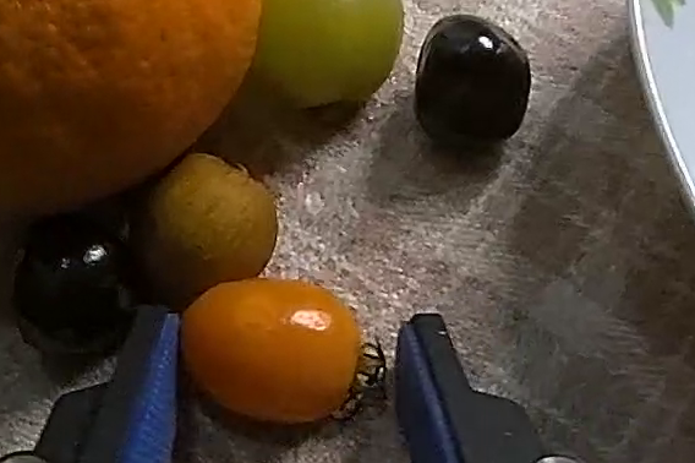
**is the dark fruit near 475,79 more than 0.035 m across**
no

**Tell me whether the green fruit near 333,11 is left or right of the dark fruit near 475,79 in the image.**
left

